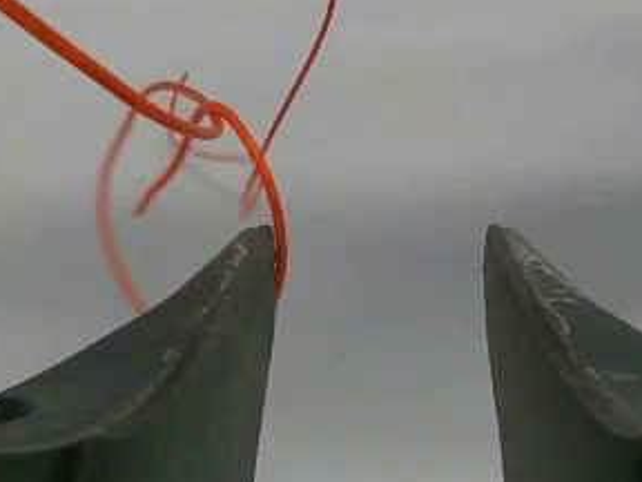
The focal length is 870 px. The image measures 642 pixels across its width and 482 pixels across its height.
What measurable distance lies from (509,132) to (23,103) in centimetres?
24.9

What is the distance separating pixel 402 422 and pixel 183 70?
203 millimetres

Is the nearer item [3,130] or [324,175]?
[324,175]

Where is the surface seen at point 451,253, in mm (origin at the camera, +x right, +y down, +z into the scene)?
(58, 5, 385)

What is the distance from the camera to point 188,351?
0.096 m

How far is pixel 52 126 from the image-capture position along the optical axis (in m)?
0.449

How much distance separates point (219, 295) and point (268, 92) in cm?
32.1

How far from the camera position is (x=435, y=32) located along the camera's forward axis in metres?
0.411

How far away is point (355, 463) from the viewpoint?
1.228 ft

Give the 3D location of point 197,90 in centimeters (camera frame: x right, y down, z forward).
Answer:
(-6.1, -7.5, 43.4)

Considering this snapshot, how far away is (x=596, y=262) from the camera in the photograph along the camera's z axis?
14.52 inches

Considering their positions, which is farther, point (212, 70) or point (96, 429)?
point (212, 70)

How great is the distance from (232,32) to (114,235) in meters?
0.116

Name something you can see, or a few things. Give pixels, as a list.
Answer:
- cable (192, 112)

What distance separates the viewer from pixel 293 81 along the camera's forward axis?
0.423m

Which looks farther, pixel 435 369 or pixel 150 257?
pixel 150 257

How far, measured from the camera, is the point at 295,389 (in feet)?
1.274

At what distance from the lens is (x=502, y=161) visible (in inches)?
15.30
